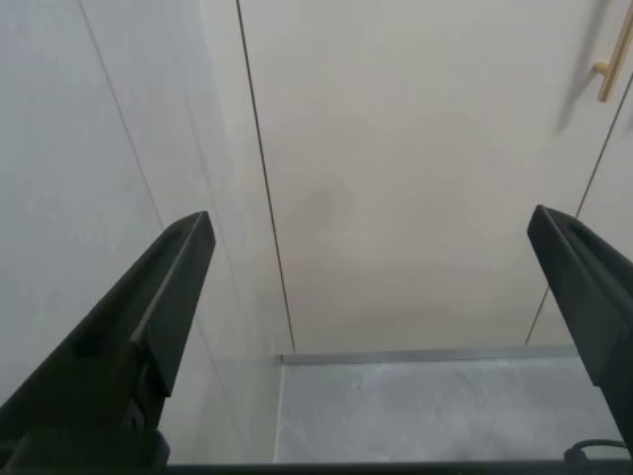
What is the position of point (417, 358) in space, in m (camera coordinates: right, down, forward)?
(0.187, 0.222, 0.780)

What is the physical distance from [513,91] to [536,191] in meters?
0.156

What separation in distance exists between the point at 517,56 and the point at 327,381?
0.575 metres

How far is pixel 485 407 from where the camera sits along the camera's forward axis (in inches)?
27.43

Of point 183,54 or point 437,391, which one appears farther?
point 437,391

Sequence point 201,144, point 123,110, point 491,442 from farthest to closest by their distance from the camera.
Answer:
1. point 491,442
2. point 201,144
3. point 123,110

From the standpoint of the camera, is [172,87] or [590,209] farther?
[590,209]

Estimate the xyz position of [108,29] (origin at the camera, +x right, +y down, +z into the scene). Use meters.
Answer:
(-0.141, -0.142, 0.302)

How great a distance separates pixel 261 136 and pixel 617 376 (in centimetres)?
50.2

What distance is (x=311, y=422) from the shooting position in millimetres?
703

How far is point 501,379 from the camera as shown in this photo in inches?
29.00

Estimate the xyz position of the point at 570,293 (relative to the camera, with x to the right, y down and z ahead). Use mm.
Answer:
(62, 14, 101)

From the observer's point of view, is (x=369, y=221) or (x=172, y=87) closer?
(x=172, y=87)

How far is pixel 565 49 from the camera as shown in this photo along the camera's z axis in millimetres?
473

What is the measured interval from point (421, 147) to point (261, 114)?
0.668 feet

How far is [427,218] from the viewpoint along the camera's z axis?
610 mm

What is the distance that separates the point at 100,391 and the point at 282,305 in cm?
65.5

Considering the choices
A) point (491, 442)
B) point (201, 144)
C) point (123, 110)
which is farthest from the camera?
point (491, 442)

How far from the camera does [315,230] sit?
624 millimetres

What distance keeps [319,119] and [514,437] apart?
569mm

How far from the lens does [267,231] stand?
627mm

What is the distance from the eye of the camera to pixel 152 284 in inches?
3.71

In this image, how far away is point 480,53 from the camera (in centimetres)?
47.7
